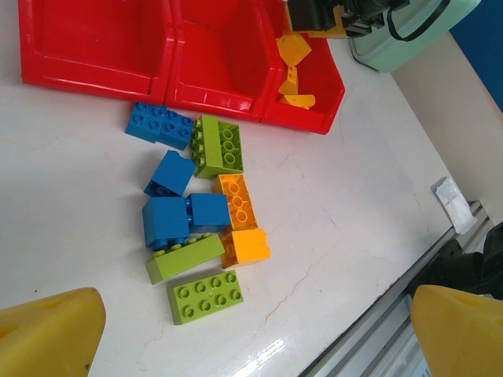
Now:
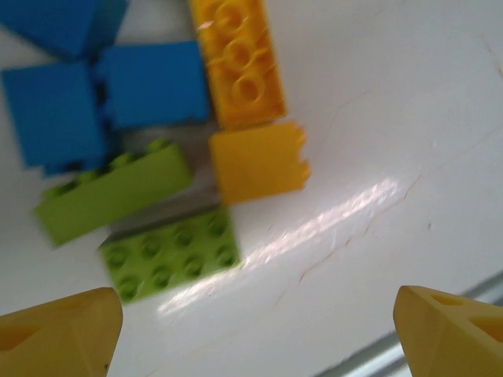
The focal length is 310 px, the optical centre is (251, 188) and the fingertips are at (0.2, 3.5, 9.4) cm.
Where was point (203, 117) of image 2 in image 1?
[227, 224]
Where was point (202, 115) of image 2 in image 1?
[227, 223]
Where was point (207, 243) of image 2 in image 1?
[227, 287]
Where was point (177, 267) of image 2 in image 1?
[213, 299]
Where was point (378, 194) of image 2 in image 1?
[295, 272]
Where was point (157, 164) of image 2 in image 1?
[210, 242]
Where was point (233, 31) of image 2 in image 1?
[234, 193]
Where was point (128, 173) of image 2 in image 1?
[198, 244]
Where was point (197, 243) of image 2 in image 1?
[223, 286]
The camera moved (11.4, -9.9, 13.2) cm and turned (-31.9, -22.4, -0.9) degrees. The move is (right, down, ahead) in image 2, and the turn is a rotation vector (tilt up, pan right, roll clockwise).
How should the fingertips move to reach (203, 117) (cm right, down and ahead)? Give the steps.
Match in image 1: (227, 224)
Lens distortion: small
Without the rotation = (227, 224) rotated by (31.9, 22.4, 0.9) degrees = (360, 37)
Parallax in x = 360 - 203 = 157 px
Pixels from centre = 360 - 251 = 109 px
Depth = (focal length · move right - pixels from centre · move ahead) / parallax = (310 · 11.4 - 109 · 13.2) / 157 = (3534 - 1438.8) / 157 = 2095.2 / 157 = 13.3 cm
Right of the camera = (x - centre x) · depth / focal length = (203 - 251) · 13.3 / 310 = -2.1 cm
Down from the camera = (y - centre y) · depth / focal length = (117 - 188) · 13.3 / 310 = -3.0 cm
From the fingertips = (right, down, depth) - fingertips = (-2.1, -3.0, 13.3) - (0.2, 3.5, 9.4) = (-2.3, -6.5, 3.9) cm
Between the fingers? no
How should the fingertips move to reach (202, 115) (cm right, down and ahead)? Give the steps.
Match in image 1: (227, 223)
Lens distortion: small
Without the rotation = (227, 223) rotated by (31.9, 22.4, 0.9) degrees = (360, 35)
Parallax in x = 360 - 202 = 158 px
Pixels from centre = 360 - 251 = 109 px
Depth = (focal length · move right - pixels from centre · move ahead) / parallax = (310 · 11.4 - 109 · 13.2) / 158 = (3534 - 1438.8) / 158 = 2095.2 / 158 = 13.3 cm
Right of the camera = (x - centre x) · depth / focal length = (202 - 251) · 13.3 / 310 = -2.1 cm
Down from the camera = (y - centre y) · depth / focal length = (115 - 188) · 13.3 / 310 = -3.1 cm
From the fingertips = (right, down, depth) - fingertips = (-2.1, -3.1, 13.3) - (0.2, 3.5, 9.4) = (-2.3, -6.6, 3.9) cm
Between the fingers? no
